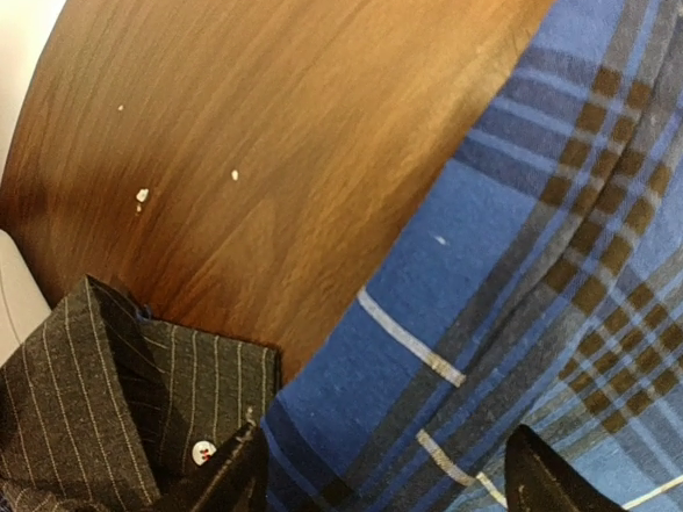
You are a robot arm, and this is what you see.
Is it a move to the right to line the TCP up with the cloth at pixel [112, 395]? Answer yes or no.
No

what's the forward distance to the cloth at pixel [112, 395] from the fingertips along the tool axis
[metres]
0.018 metres

